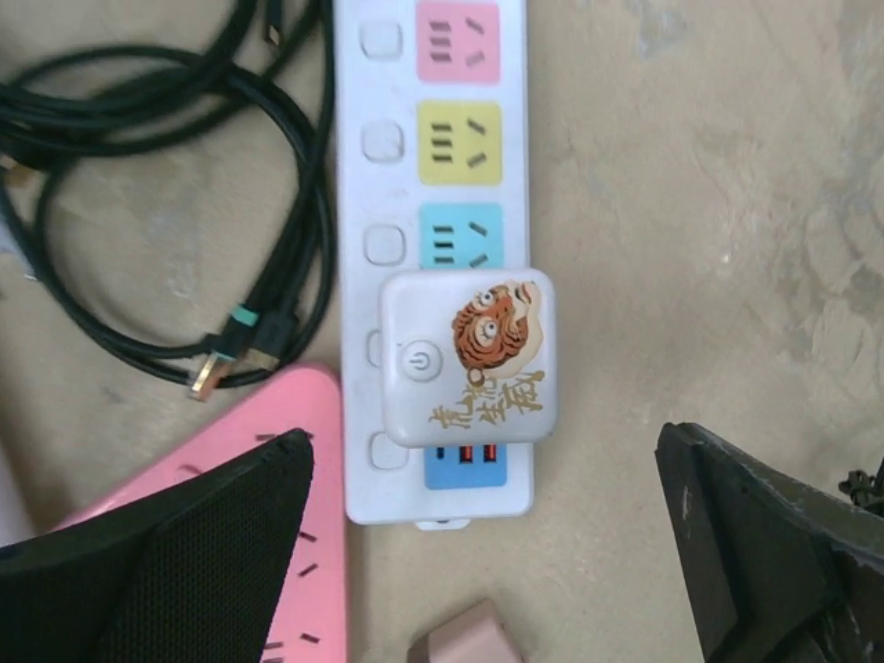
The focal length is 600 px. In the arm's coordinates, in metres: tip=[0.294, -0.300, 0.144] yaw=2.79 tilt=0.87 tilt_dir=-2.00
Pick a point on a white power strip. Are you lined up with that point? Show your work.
White power strip: pixel (430, 55)
Where the gripper would land if lowered straight down: (489, 417)
Error right in the picture ≈ -0.024 m
Error up in the picture ≈ 0.140 m
Picture right, in the arm's axes = (cos(yaw), sin(yaw)) = (cos(2.79), sin(2.79)) = (-0.939, 0.344)
Picture up, in the arm's axes = (-sin(yaw), cos(yaw)) = (-0.344, -0.939)
Move = error right · picture right + error up · picture up = -0.024 · (-0.939, 0.344) + 0.140 · (-0.344, -0.939) = (-0.026, -0.140) m
Goal = tip + move = (0.294, -0.300) + (-0.026, -0.140) = (0.268, -0.440) m
Distance to move = √((-0.026)² + (-0.140)²) = 0.142 m
Lined up (within 0.02 m)? 0.142 ≥ 0.02, so no
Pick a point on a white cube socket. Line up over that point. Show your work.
White cube socket: pixel (467, 318)
Where the gripper would land if lowered straight down: (489, 417)
Error right in the picture ≈ -0.007 m
Error up in the picture ≈ 0.031 m
Picture right, in the arm's axes = (cos(yaw), sin(yaw)) = (cos(2.79), sin(2.79)) = (-0.939, 0.344)
Picture up, in the arm's axes = (-sin(yaw), cos(yaw)) = (-0.344, -0.939)
Move = error right · picture right + error up · picture up = -0.007 · (-0.939, 0.344) + 0.031 · (-0.344, -0.939) = (-0.004, -0.032) m
Goal = tip + move = (0.294, -0.300) + (-0.004, -0.032) = (0.290, -0.332) m
Distance to move = √((-0.004)² + (-0.032)²) = 0.032 m
Already lined up (within 0.02 m)? 0.032 ≥ 0.02, so no
